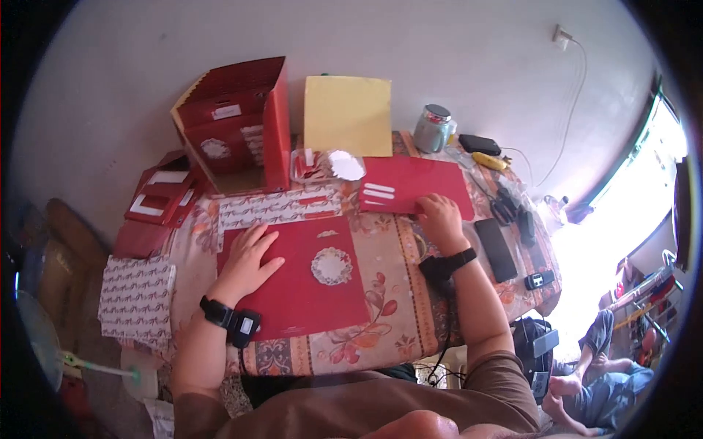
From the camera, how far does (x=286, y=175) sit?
46.0 cm

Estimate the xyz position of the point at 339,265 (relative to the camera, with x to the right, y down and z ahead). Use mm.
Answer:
(-16, 94, 397)

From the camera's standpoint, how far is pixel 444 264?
38.1 cm

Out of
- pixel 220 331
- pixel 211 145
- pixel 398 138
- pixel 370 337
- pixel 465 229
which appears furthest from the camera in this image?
pixel 398 138

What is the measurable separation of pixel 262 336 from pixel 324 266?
0.168 m

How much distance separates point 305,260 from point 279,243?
6.2 cm

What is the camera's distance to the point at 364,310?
35.4 cm

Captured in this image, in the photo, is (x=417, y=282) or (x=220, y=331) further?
(x=417, y=282)

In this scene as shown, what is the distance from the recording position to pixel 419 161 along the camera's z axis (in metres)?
0.564

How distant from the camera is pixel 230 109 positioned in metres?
0.331

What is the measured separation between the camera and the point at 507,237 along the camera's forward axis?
0.445 meters

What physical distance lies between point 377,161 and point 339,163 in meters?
0.101

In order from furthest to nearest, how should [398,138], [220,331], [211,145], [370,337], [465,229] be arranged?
1. [398,138]
2. [465,229]
3. [211,145]
4. [370,337]
5. [220,331]

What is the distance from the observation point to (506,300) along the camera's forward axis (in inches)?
14.25

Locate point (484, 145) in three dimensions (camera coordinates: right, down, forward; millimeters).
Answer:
(456, -230, 636)

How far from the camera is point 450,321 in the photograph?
342 mm

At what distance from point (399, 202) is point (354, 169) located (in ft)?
0.402

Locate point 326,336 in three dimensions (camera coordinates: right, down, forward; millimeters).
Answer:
(-36, 201, 327)

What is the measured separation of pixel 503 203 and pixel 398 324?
1.362 feet

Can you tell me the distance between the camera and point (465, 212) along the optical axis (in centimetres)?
46.4

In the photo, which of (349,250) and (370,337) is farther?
(349,250)

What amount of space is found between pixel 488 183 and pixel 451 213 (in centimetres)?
27.9
